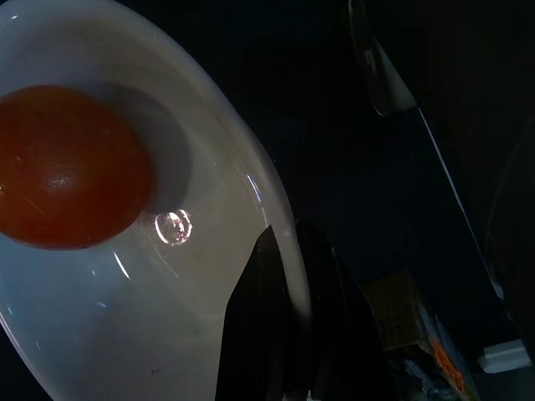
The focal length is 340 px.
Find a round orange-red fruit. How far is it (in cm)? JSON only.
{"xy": [72, 168], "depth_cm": 9.9}
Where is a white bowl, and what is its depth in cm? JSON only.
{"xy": [168, 285], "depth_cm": 15.3}
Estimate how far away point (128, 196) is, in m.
0.120
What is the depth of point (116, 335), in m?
0.157
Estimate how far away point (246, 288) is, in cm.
7.2
